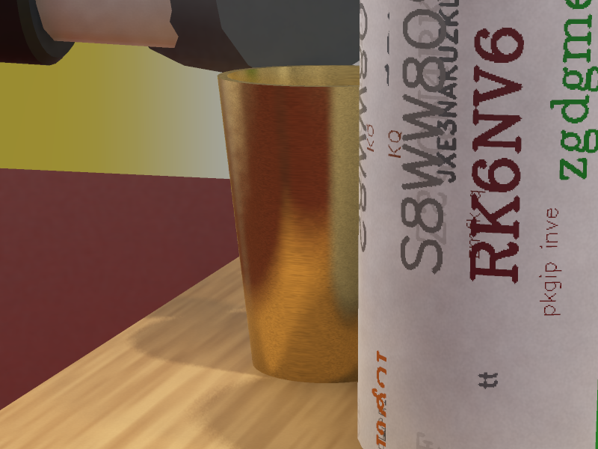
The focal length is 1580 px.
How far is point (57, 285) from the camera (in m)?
3.889
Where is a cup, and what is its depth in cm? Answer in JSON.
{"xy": [297, 215], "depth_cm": 46.8}
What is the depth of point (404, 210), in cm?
37.5
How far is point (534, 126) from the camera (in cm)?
35.7
